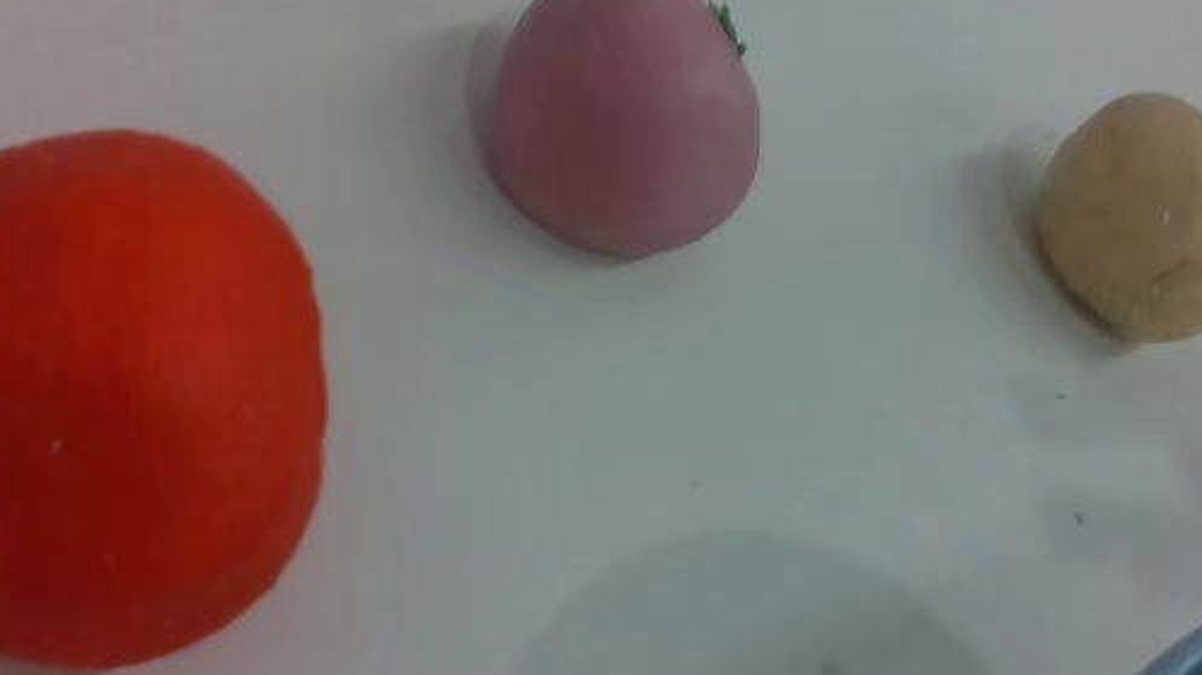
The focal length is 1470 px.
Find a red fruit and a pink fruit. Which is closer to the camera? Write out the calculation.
Red fruit: pixel (71, 397), depth ≈ 20.5 cm
Pink fruit: pixel (620, 107), depth ≈ 30.0 cm
Comparison: 20.5 < 30.0
Closer: red fruit
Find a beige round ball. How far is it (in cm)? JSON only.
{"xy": [1152, 216], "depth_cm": 37.5}
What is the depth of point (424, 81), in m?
0.335
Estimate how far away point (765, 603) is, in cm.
30.9
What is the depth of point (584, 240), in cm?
32.4
